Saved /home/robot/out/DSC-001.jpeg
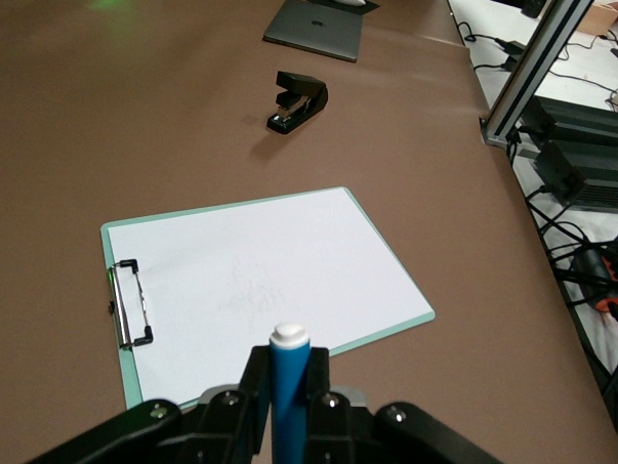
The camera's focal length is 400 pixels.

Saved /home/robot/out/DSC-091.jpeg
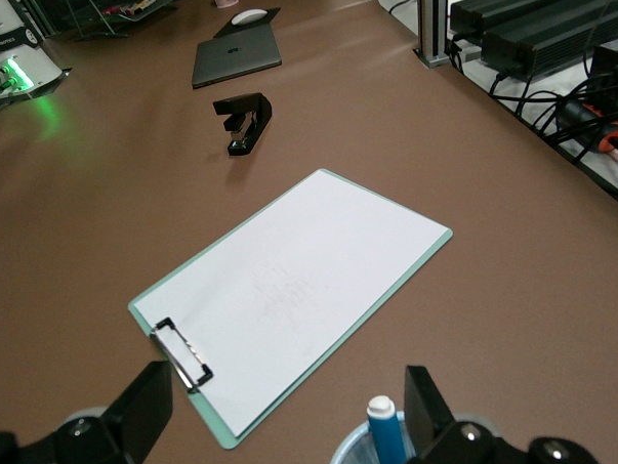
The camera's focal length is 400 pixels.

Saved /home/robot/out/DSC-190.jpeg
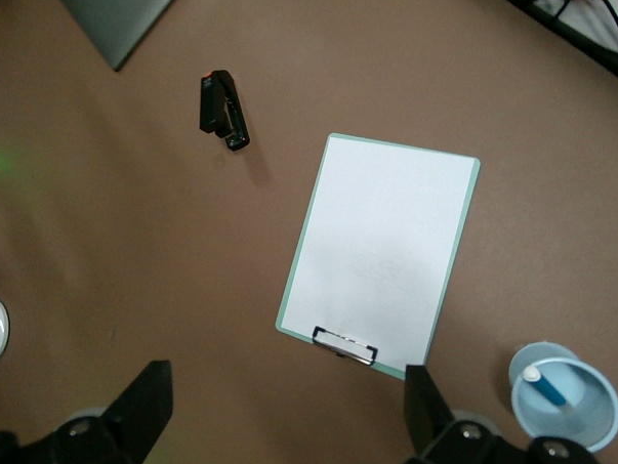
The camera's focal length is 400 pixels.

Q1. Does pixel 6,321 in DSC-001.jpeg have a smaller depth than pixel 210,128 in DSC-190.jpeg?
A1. yes

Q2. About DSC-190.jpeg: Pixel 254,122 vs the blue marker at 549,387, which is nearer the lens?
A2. the blue marker at 549,387

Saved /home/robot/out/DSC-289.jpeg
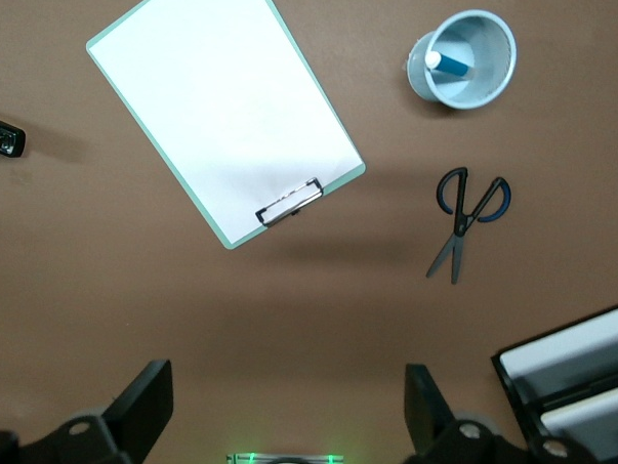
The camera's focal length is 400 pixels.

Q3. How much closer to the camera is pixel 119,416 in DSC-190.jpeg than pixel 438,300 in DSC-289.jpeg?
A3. 45.5 cm

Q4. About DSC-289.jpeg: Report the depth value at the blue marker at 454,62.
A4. 41.0 cm

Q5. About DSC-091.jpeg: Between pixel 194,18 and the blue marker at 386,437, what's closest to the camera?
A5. the blue marker at 386,437

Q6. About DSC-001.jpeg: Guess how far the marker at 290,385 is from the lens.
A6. 14.7 cm

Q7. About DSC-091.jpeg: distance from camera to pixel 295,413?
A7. 32.9 cm

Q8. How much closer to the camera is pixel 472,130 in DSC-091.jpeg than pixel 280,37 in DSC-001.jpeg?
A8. 30.2 cm

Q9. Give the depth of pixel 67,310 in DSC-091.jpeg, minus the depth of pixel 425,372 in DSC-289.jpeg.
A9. 33.3 cm

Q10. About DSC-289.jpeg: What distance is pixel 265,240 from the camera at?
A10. 55.2 cm

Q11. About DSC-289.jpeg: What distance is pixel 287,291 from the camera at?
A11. 57.5 cm

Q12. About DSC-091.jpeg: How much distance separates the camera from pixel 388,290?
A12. 39.5 cm

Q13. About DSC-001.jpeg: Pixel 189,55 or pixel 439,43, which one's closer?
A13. pixel 189,55

